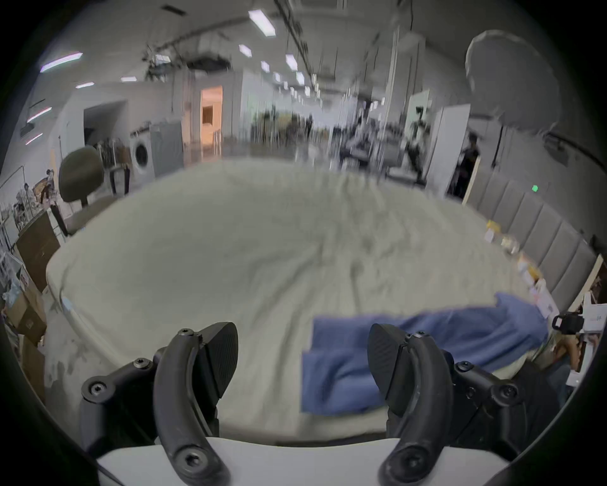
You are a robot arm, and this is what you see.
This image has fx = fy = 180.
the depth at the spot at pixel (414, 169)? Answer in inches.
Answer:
101.7 in.
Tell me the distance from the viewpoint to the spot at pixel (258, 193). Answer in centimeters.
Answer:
54.3 cm.
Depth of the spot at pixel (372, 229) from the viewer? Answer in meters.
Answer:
0.434 m.
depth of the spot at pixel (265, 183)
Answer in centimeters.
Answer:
62.5 cm.
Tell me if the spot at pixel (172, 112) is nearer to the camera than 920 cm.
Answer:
Yes.
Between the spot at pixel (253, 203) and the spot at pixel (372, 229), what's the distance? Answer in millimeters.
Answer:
327 mm.
